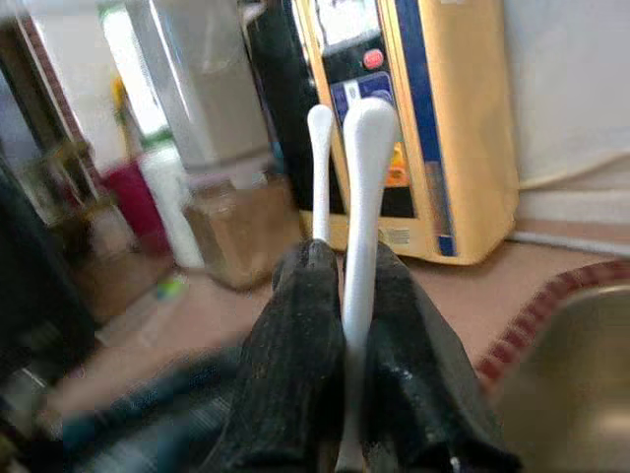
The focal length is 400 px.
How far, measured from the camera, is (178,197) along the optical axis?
505 mm

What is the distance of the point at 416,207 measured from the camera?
34.7 centimetres

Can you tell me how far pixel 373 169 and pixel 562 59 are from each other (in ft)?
1.333

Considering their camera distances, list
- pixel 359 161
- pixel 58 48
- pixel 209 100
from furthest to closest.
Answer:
1. pixel 58 48
2. pixel 209 100
3. pixel 359 161

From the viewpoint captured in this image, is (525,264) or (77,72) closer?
(525,264)

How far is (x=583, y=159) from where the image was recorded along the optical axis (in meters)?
0.387

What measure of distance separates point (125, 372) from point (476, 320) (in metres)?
0.312

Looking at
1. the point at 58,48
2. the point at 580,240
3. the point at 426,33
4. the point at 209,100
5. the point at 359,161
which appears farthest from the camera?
the point at 58,48

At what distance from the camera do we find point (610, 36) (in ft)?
1.121

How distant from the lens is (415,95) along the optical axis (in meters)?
0.309

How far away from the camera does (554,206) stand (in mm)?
420

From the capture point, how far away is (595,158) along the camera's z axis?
0.379 metres

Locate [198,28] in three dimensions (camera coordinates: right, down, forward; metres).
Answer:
(-0.123, -0.214, 0.414)

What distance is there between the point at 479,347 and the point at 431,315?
0.244 metres

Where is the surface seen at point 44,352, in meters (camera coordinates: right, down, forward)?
(-0.243, 0.108, 0.352)

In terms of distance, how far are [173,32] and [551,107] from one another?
1.279 ft

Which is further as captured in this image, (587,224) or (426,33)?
(587,224)

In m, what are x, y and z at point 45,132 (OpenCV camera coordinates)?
(-0.482, -0.176, 0.702)

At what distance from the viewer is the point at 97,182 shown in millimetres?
596

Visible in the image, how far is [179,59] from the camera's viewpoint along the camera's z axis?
413 mm

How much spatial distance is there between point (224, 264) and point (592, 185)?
387mm

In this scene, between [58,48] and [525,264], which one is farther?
[58,48]

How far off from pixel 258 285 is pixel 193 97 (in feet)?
0.702
